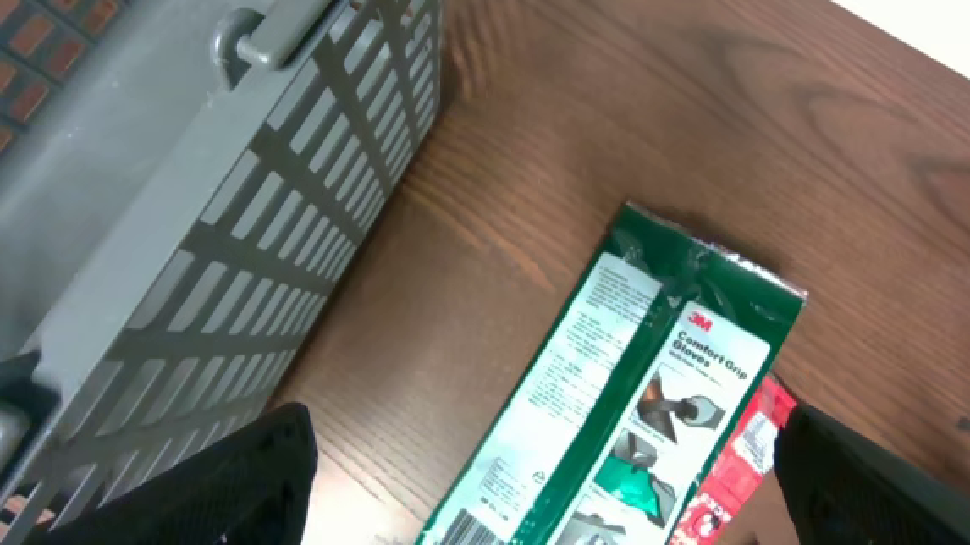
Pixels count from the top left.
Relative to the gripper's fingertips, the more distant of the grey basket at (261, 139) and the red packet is the red packet.
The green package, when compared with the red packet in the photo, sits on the left.
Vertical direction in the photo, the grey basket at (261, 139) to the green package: down.
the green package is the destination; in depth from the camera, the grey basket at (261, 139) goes farther
